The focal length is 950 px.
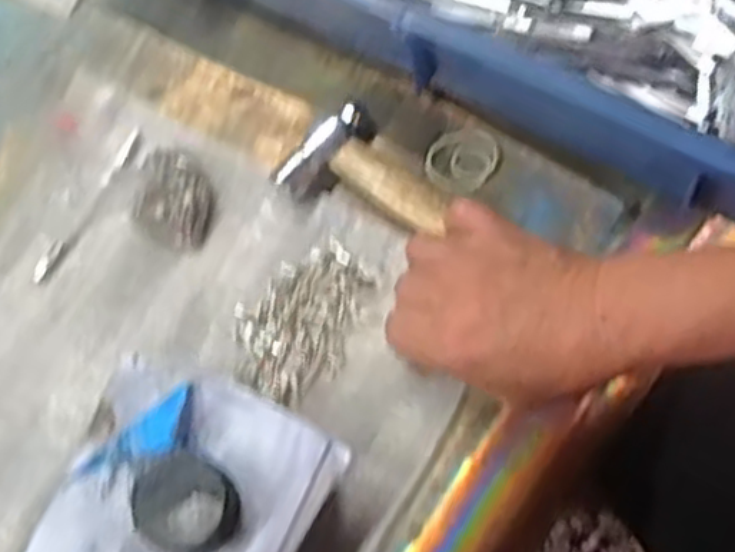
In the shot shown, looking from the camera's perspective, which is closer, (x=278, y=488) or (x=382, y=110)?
(x=278, y=488)

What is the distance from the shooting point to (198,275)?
1.546 feet

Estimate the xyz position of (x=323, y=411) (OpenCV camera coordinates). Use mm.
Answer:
(-20, 63, 445)

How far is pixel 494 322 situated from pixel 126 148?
0.228 metres

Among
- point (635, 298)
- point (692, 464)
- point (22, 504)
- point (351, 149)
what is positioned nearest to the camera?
point (635, 298)

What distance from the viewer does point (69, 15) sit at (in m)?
0.547

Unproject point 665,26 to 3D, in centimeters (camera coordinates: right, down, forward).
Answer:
(14.2, -11.9, 44.4)

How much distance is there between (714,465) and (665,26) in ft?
0.809

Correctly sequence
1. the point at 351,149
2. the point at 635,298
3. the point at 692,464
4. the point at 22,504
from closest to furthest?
the point at 635,298, the point at 22,504, the point at 351,149, the point at 692,464

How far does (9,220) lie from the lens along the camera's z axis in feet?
1.626

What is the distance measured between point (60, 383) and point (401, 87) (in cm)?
22.7

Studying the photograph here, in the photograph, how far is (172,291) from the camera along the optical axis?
1.541ft

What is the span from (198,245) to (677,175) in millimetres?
232

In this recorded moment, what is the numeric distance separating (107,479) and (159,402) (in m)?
0.038

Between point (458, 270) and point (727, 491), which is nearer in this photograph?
point (458, 270)

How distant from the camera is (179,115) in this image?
20.48 inches

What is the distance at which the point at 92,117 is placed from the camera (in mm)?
506

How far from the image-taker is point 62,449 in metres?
0.435

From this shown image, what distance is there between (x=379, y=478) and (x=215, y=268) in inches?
5.19

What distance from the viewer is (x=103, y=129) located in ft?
1.651

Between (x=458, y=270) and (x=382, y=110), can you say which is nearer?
(x=458, y=270)

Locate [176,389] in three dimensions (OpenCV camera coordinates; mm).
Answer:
(-79, 47, 399)

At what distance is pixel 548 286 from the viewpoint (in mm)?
392
